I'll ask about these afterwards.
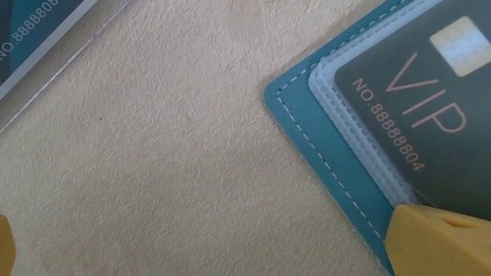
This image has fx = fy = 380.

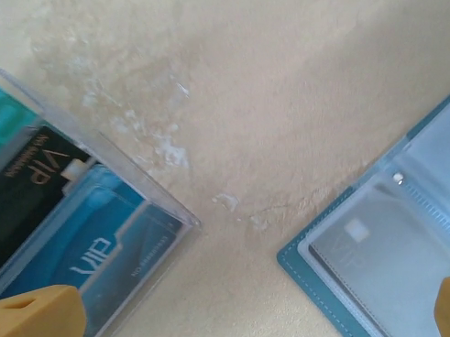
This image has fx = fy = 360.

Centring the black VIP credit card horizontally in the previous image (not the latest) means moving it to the left.
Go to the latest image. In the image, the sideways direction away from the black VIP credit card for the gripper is right.
